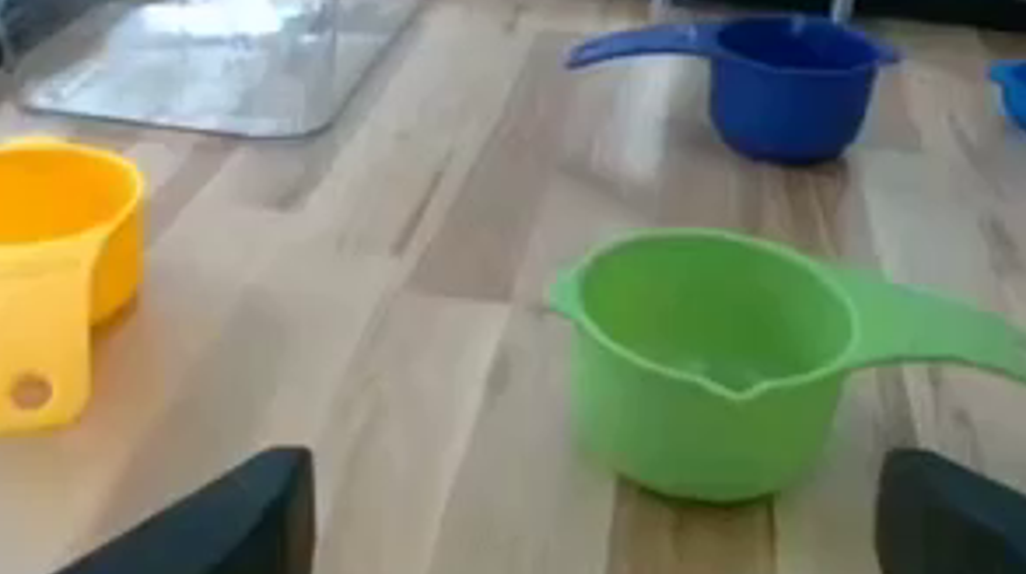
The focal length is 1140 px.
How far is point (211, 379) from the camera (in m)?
0.347
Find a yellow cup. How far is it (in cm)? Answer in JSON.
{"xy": [22, 211], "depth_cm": 38.1}
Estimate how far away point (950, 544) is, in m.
0.092
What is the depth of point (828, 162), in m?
0.508
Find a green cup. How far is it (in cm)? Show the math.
Location: (730, 327)
Edge pixels: (572, 392), (977, 309)
Span in pixels = sqrt((977 - 572)**2 + (392 - 309)**2) = 413 px
Actual span ~ 11.7 cm
Depth = focal length * actual span / span in pixels = 1140 * 11.7 / 413 = 32.3 cm
